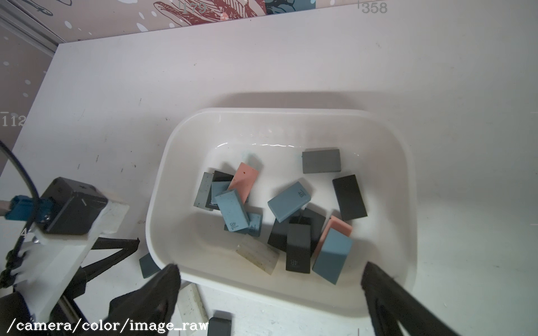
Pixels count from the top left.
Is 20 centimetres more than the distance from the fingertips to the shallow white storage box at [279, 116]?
yes

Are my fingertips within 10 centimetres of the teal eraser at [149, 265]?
no

